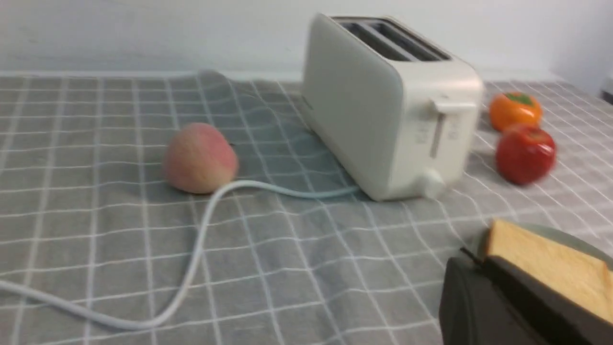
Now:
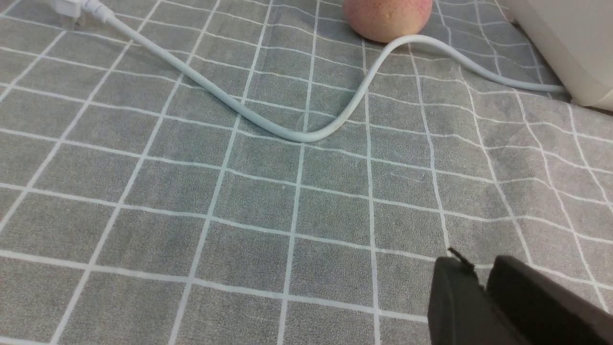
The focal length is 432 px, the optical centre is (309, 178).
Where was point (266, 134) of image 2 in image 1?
[117, 331]
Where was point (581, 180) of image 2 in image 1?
[388, 271]
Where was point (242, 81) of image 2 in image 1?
[83, 281]
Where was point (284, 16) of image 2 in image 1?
[111, 194]
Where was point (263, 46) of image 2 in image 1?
[97, 234]
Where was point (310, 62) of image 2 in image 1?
[144, 237]
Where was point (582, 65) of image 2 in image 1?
[366, 172]
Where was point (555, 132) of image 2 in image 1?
[360, 235]
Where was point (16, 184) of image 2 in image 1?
out of view
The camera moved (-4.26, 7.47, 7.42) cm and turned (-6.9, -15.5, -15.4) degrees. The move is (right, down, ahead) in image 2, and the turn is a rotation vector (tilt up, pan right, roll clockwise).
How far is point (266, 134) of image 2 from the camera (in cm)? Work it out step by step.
Match in image 1: (117, 331)
Lens distortion: small
Without the rotation = (117, 331) rotated by (6.9, 15.5, 15.4) degrees = (224, 230)
Shift in y = 230 - 134 = 96 px
Pixels from centre = 230 - 178 = 52 px
Depth = (focal length * move down - pixels from centre * move ahead) / shift = (432 * 7.47 - 52 * 7.42) / 96 = (3227.04 - 385.84) / 96 = 2841.2 / 96 = 29.6 cm
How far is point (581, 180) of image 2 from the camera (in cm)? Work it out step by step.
Match in image 1: (388, 271)
Lens distortion: small
Without the rotation = (388, 271) rotated by (6.9, 15.5, 15.4) degrees = (490, 258)
Shift in x = 490 - 581 = -91 px
Pixels from centre = 490 - 309 = 181 px
Depth = (focal length * move right - pixels from centre * move ahead) / shift = (432 * (-4.26) - 181 * 7.42) / (-91) = (-1840.32 - 1343.02) / (-91) = -3183.34 / (-91) = 35.0 cm
